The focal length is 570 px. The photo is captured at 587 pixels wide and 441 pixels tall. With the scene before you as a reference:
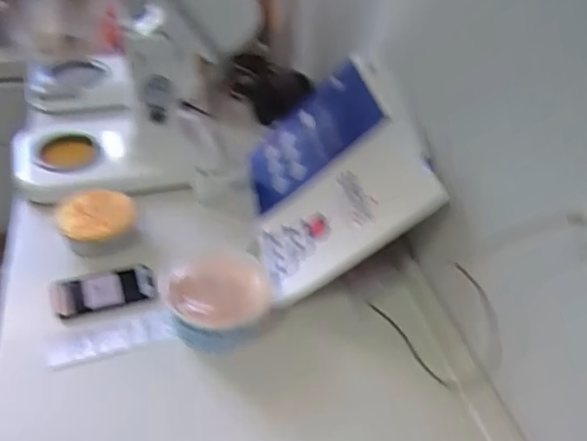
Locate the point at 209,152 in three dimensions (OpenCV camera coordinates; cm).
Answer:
(-17.3, -14.0, 115.3)

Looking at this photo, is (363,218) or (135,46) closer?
(363,218)

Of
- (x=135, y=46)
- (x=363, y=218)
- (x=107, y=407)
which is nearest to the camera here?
(x=107, y=407)

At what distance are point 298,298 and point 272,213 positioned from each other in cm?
22.6

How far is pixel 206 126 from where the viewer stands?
47.69 inches

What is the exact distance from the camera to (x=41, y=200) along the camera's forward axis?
3.352 feet

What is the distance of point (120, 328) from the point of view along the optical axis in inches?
33.00

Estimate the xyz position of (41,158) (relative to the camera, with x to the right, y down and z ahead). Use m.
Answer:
(-0.479, -0.117, 1.063)

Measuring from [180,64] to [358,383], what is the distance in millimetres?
639

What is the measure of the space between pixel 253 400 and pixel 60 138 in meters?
0.665

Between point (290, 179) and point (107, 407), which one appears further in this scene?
point (290, 179)

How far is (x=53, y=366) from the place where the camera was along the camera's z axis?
77.1 centimetres

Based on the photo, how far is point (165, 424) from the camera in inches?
31.48

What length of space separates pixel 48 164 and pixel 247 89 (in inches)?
19.56

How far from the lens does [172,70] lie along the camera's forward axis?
1.056 meters

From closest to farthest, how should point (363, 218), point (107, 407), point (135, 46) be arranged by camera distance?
point (107, 407) < point (363, 218) < point (135, 46)

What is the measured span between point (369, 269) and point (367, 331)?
0.091 metres

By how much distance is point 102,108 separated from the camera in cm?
124.8

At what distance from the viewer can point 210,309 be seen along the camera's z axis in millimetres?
813

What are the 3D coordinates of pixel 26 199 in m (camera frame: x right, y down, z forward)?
(-0.488, -0.038, 1.023)

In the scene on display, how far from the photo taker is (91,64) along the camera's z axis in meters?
1.327

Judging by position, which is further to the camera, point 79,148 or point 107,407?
point 79,148

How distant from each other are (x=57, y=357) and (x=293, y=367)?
33.0 centimetres
